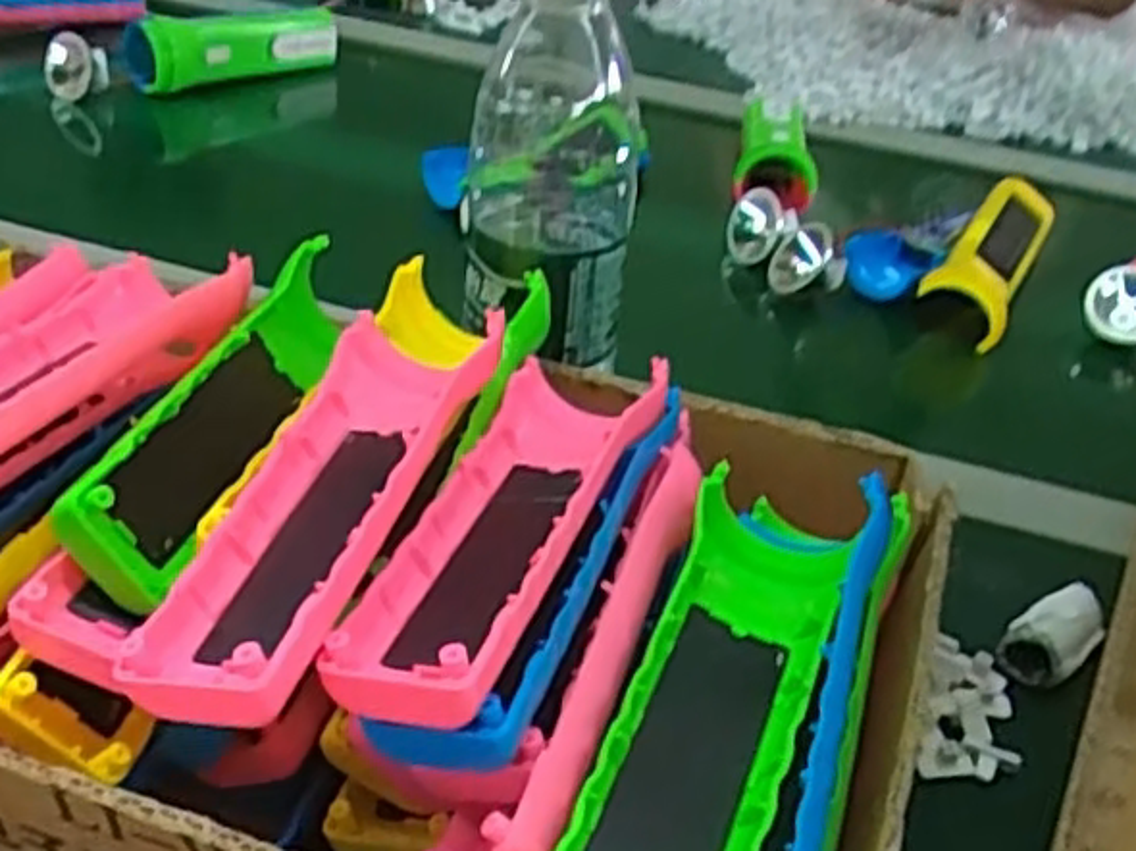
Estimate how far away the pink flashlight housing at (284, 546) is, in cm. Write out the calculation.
Edges: (492, 311), (202, 725)
Real span ≈ 13.6 cm
Span in the image = √((492 − 202)² + (725 − 311)²) = 505 px
Focal length ≈ 1190 px
Depth = focal length × real span ÷ span in the image = 1190 × 13.6 ÷ 505 = 32.0 cm
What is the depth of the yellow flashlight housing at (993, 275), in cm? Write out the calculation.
Edges: (1014, 175), (919, 297)
Real span ≈ 9.0 cm
Span in the image = √((1014 − 919)² + (297 − 175)²) = 155 px
Depth = focal length × real span ÷ span in the image = 1190 × 9.0 ÷ 155 = 69.1 cm
